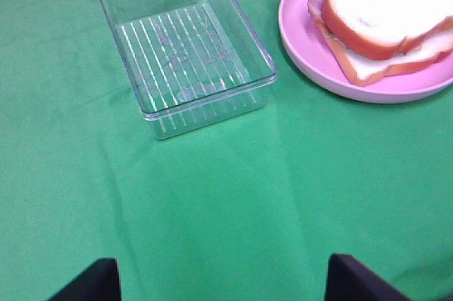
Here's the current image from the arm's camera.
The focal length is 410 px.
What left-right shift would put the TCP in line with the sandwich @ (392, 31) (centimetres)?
Looks like 17.5 centimeters to the right.
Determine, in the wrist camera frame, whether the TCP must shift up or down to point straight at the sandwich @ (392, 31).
Shift up, then it points at the sandwich @ (392, 31).
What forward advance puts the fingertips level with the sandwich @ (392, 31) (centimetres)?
Around 32.9 centimeters to go.
